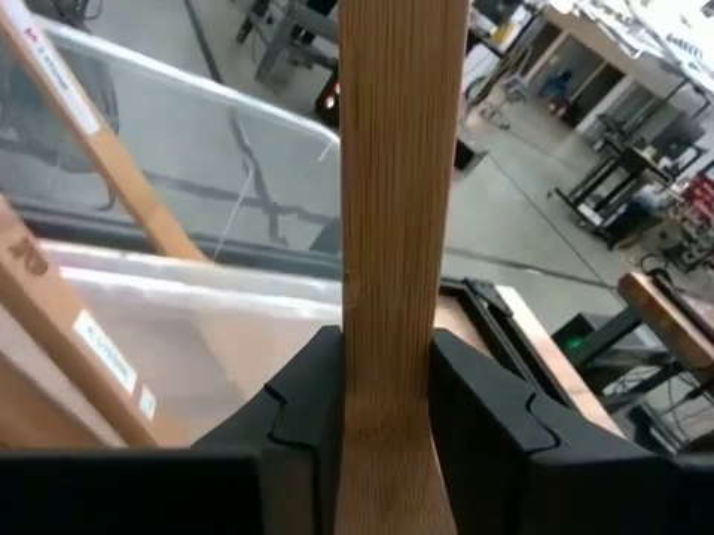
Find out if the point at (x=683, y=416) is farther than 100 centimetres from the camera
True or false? True
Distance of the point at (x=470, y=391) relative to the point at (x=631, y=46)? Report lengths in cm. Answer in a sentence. A string stretched from the point at (x=631, y=46) to the point at (x=470, y=391) would measure 610.4 centimetres.
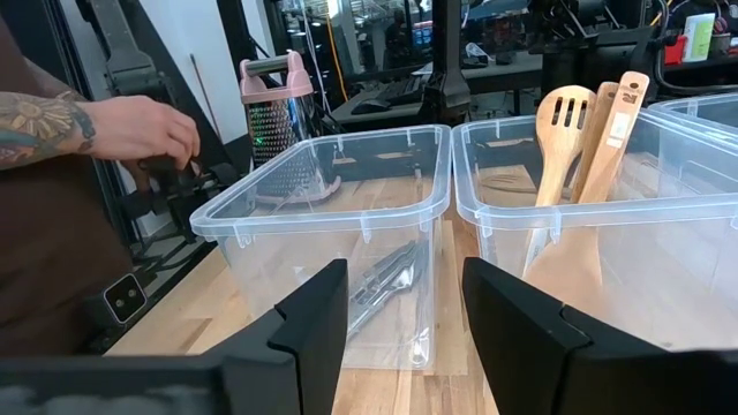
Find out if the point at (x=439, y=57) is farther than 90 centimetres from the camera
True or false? False
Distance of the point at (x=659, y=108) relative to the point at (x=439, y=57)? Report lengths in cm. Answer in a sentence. A string stretched from the point at (x=439, y=57) to the point at (x=659, y=108) would measure 37.7 centimetres.
